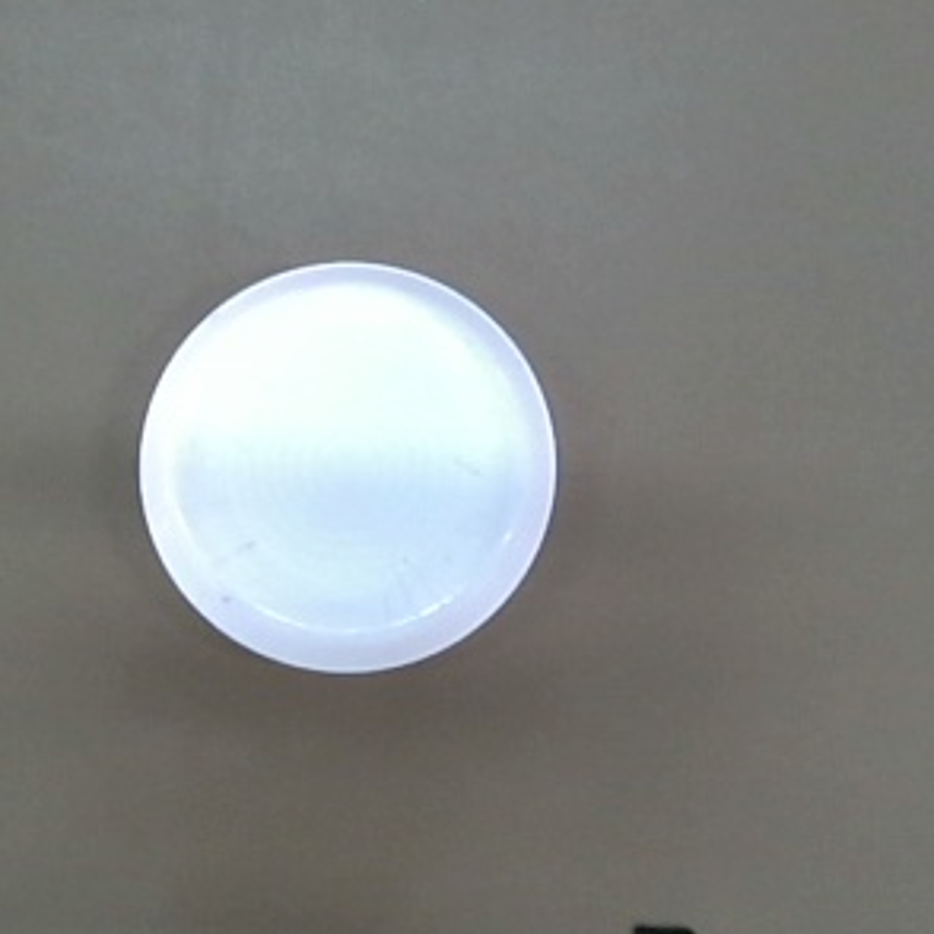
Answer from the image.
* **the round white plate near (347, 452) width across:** 185 millimetres
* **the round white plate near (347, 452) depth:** 560 millimetres
